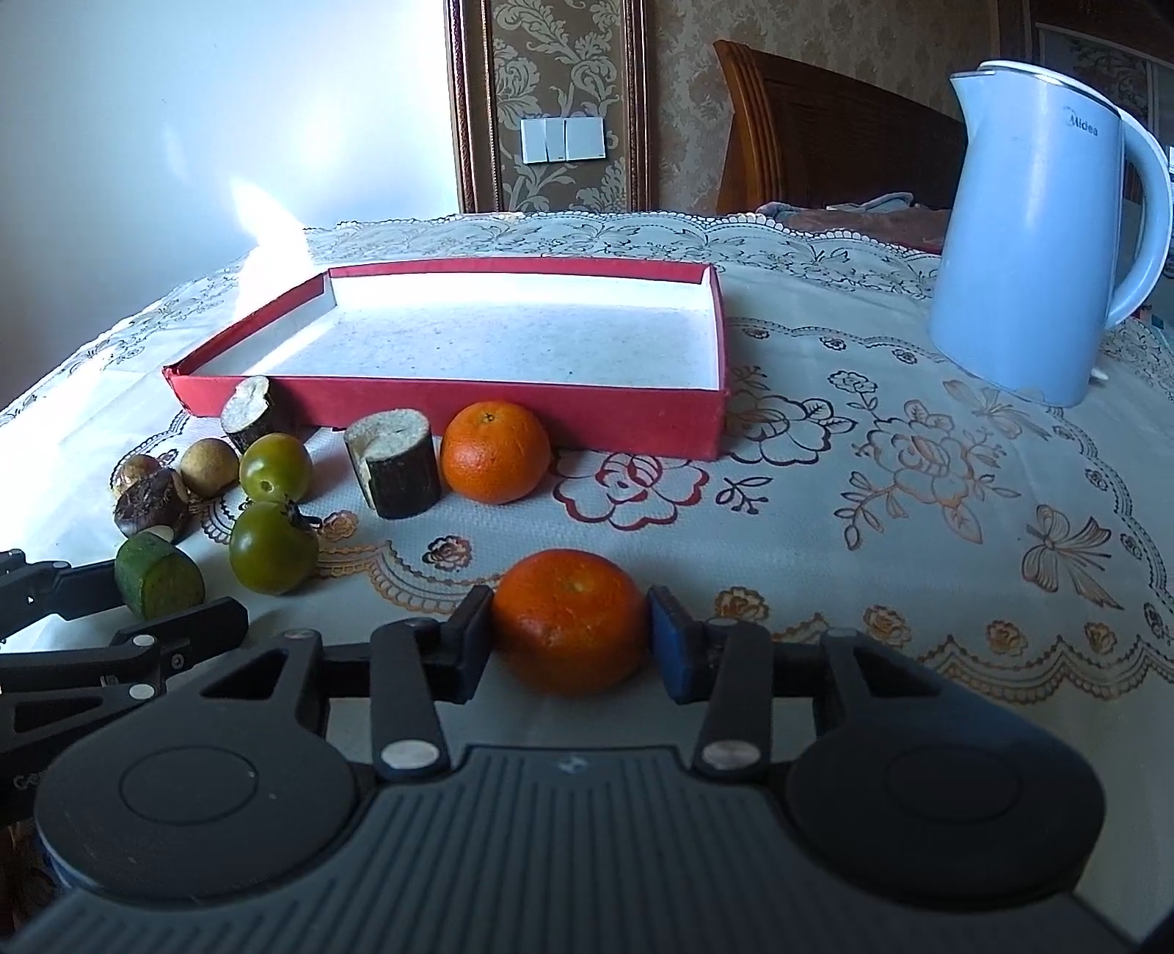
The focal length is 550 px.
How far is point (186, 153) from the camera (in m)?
0.668
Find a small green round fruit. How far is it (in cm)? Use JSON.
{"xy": [275, 465], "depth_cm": 20.5}
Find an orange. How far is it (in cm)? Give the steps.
Pixel: (569, 614)
Opposite edges: (493, 622), (647, 622)
Size in pixels = 647 - 493 = 154 px
True size ≈ 3.7 cm
Distance = focal length × true size / size in pixels = 550 × 3.7 / 154 = 13.2 cm
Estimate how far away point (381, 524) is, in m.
0.209
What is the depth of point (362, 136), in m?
0.804
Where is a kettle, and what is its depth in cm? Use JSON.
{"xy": [1025, 296], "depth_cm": 25.2}
